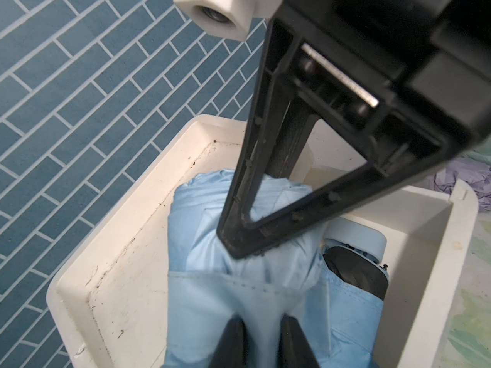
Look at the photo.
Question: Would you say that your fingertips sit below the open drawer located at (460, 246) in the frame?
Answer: yes

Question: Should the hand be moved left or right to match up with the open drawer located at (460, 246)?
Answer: right

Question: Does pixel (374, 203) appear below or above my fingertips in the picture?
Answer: above

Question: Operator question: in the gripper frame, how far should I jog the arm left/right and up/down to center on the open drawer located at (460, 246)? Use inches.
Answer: right 4.9, then down 0.9

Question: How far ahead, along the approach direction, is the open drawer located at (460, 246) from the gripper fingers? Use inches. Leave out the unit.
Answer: 2.5

